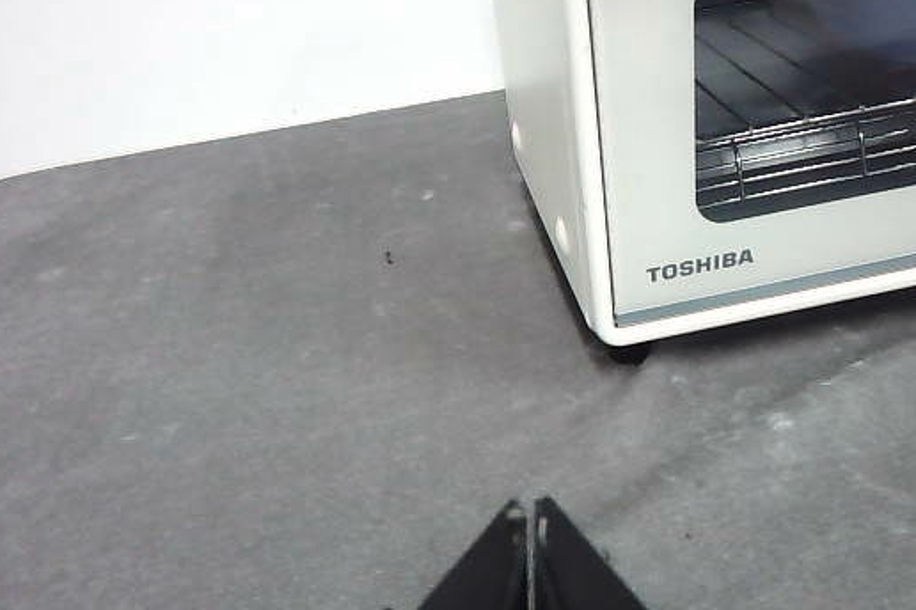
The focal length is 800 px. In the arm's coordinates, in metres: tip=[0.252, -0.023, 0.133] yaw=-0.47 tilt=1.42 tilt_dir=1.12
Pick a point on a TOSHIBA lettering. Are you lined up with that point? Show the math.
TOSHIBA lettering: pixel (696, 268)
Where the gripper would land if lowered straight down: below the image
Error right in the image ~ 0.056 m
Error up in the image ~ 0.177 m
Image right, in the arm's axes = (cos(yaw), sin(yaw)) = (cos(-0.47), sin(-0.47)) = (0.892, -0.453)
Image up, in the arm's axes = (-sin(yaw), cos(yaw)) = (0.453, 0.892)
Move = error right * image right + error up * image up = 0.056 * (0.892, -0.453) + 0.177 * (0.453, 0.892) = (0.130, 0.133) m
Target = tip + move = (0.252, -0.023) + (0.130, 0.133) = (0.382, 0.110) m
Length of the move = sqrt(0.130**2 + 0.133**2) = 0.186 m
Lined up (within 0.02 m)? 0.186 >= 0.02, so no
